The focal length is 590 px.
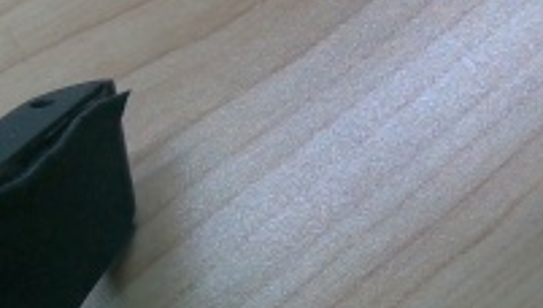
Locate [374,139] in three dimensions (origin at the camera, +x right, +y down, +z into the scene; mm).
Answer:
(18, -3, 101)

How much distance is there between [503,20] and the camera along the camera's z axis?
0.104 m

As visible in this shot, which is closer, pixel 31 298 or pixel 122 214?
pixel 31 298

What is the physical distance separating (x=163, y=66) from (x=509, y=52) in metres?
0.064

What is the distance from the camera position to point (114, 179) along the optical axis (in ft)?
0.284

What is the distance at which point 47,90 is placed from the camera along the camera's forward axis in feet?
0.376

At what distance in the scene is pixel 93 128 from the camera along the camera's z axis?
0.081 m

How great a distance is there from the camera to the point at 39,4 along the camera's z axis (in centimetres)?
12.1

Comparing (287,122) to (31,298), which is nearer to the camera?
(31,298)

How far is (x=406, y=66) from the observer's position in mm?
104

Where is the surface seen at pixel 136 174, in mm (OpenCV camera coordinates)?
(-22, 3, 107)

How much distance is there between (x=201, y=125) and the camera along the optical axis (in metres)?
0.107

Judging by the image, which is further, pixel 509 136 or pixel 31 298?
pixel 509 136

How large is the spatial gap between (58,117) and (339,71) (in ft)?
0.160

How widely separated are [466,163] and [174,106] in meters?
0.053

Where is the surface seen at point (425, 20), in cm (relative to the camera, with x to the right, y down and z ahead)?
(2.9, -2.5, 10.7)

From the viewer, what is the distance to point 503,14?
0.105 m

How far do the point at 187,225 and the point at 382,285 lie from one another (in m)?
0.033

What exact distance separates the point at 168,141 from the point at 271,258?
0.028 metres

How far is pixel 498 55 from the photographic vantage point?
4.02 inches
